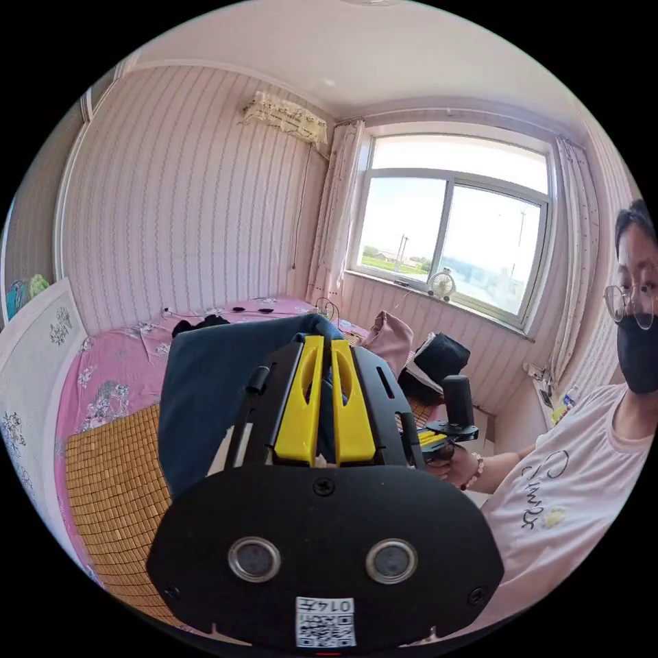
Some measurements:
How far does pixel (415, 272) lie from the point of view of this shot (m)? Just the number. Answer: 2.007
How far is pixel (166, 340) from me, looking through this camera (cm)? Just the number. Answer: 100.4
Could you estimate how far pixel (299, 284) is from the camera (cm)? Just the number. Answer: 259.3
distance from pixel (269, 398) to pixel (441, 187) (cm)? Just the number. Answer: 252.9
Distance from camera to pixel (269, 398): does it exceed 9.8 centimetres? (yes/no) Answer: No
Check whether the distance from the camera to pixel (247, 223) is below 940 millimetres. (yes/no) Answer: No
